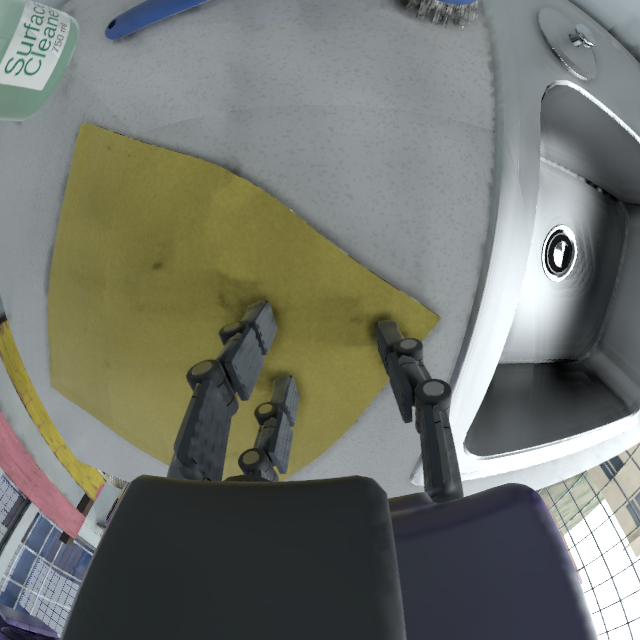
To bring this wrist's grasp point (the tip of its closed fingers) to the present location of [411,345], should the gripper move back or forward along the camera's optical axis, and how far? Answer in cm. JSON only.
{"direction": "back", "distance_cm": 2.4}

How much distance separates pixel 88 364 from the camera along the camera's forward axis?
0.618ft

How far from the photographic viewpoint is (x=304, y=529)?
0.02 meters

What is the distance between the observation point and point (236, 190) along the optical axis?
0.427 ft

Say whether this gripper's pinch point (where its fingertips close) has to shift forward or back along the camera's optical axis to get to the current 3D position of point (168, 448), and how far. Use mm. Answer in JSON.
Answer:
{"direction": "forward", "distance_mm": 74}

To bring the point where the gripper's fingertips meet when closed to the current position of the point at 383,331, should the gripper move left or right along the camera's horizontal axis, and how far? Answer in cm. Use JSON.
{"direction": "right", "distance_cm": 2.9}

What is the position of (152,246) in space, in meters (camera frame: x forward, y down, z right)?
(0.146, -0.046, -0.105)

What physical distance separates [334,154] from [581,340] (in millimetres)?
562

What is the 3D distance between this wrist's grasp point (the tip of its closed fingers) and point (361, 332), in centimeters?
2.9

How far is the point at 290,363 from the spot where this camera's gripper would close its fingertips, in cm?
3.6

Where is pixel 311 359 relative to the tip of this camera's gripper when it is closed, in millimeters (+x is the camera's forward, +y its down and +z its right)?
(23, 1, -11)

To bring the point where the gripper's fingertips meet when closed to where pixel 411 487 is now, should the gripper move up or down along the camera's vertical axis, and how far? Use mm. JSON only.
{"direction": "down", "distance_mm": 156}

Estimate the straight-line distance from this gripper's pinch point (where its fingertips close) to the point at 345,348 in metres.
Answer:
0.02

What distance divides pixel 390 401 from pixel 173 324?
0.16 meters

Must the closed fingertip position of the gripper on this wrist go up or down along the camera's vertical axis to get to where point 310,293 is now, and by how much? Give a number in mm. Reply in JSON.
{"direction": "up", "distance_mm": 39}

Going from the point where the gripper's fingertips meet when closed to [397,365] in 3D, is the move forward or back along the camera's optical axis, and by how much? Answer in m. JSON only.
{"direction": "back", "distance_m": 0.033}

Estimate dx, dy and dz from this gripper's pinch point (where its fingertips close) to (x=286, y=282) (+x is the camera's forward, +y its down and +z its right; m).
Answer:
(0.002, -0.045, -0.025)

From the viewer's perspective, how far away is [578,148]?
0.17 metres

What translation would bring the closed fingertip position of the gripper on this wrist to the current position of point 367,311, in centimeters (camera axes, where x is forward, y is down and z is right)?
(0.8, -2.9, 2.2)
